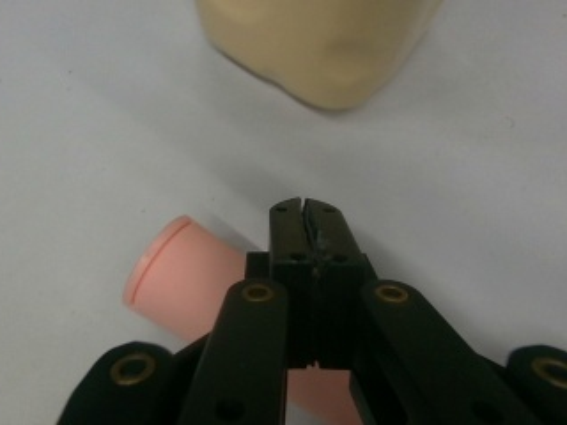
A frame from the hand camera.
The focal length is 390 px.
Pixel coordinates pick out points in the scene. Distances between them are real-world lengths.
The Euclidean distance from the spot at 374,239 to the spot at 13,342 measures 12.6 cm.
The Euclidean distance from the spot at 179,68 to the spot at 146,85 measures 1.6 cm.
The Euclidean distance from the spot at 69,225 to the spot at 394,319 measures 11.7 cm.
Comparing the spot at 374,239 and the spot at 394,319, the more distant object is the spot at 374,239.
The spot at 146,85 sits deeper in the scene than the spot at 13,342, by 3.6 cm.
